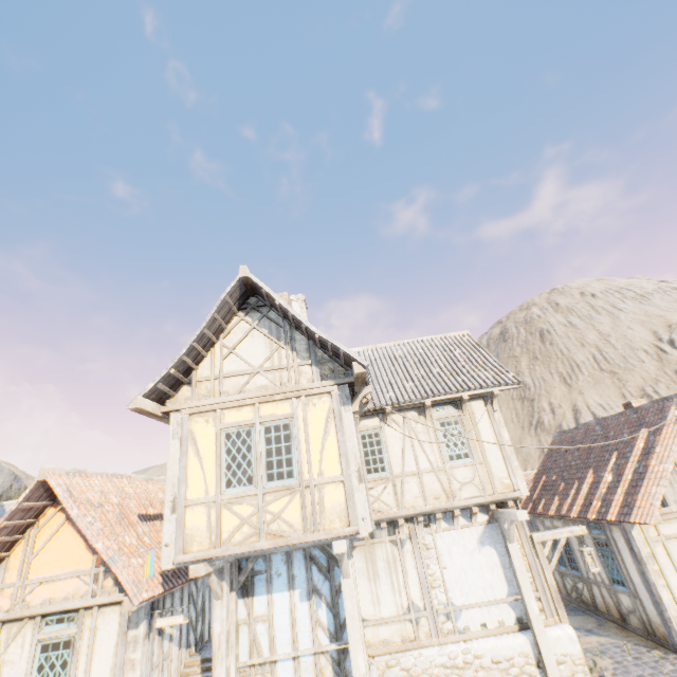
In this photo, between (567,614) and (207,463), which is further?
(567,614)

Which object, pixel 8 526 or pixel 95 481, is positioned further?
pixel 95 481

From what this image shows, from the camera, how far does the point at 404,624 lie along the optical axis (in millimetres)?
8812

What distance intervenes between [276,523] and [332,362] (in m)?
3.53

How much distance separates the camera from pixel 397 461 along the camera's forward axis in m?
9.95

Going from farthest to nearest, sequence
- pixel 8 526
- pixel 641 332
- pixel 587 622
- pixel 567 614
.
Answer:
pixel 641 332 > pixel 567 614 > pixel 587 622 > pixel 8 526

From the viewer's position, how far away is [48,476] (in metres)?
8.01

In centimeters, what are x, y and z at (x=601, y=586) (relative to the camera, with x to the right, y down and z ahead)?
(840, 793, 1082)

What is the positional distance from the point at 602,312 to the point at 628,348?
54.5 feet

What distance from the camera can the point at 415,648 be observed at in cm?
855

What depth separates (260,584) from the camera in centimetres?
804

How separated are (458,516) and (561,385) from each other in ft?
199

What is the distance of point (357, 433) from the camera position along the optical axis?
7648 millimetres

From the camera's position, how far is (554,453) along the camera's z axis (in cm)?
1562

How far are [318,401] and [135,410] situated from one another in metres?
3.85

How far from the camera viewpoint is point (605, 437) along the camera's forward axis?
1262 cm

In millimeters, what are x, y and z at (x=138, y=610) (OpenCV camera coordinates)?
(-4610, 6265, 7785)

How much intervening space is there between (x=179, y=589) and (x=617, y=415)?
51.7 feet

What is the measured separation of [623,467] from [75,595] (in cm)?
1544

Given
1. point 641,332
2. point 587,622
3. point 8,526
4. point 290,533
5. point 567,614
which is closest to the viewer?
point 290,533

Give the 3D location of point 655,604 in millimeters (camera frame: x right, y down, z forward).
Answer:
(8241, 6920, 8805)

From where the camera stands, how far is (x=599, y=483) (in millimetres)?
11312

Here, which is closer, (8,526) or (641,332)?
(8,526)
